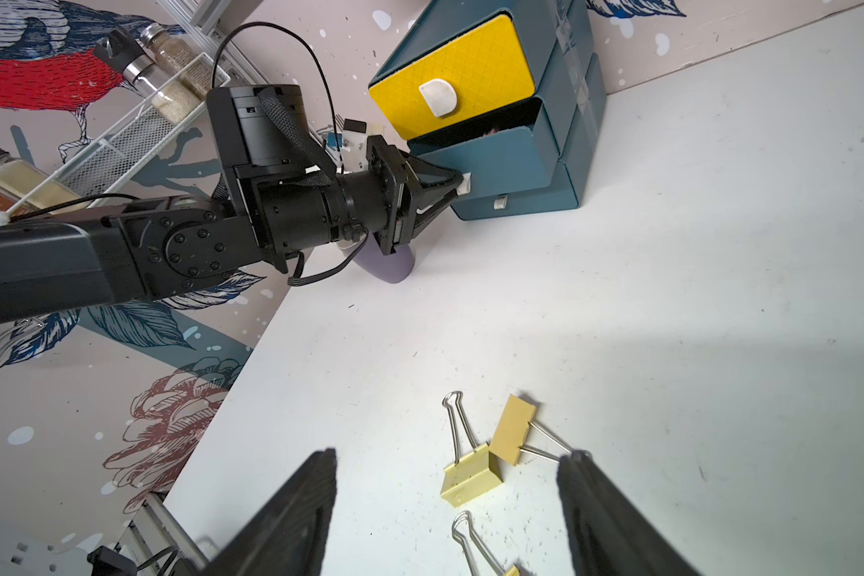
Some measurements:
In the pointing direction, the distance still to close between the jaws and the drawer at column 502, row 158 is 0.30 m.
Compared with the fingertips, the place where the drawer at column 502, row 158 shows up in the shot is higher.
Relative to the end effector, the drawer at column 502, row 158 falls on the right.
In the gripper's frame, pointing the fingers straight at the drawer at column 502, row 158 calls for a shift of 0.06 m to the right and 0.04 m up.
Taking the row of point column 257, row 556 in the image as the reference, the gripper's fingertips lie above it.
